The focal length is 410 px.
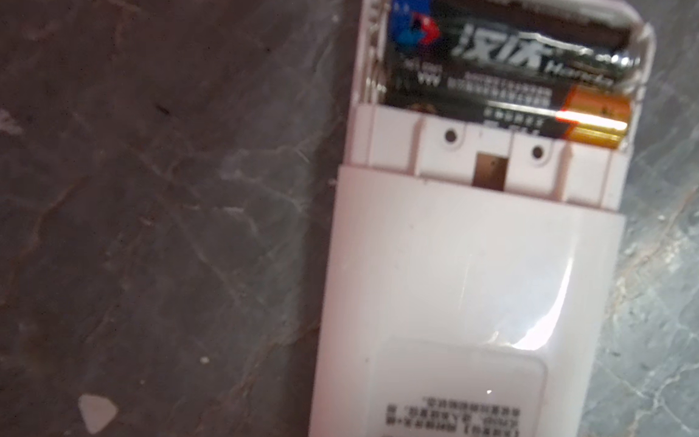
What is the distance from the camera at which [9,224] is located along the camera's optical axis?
0.334 ft

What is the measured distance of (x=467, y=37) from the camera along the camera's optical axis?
7.3cm

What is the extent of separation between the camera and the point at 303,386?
0.308 ft

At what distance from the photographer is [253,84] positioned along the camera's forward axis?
0.09 meters

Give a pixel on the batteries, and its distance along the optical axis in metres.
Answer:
(508, 64), 0.072 metres

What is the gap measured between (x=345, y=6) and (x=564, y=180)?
0.05 meters

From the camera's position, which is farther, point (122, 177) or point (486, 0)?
point (122, 177)

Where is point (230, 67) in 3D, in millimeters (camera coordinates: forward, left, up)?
(92, 23, 28)

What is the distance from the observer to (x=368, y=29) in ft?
0.26

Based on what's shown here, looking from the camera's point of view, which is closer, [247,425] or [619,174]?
[619,174]

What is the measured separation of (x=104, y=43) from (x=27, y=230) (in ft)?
0.13

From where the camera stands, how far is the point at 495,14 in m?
0.07

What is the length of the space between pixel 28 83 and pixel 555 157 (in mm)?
105

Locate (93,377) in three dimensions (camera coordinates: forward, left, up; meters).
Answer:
(0.101, 0.056, -0.034)

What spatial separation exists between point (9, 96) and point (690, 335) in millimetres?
153

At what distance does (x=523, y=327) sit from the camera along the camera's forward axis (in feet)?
0.23

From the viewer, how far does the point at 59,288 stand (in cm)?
10.1
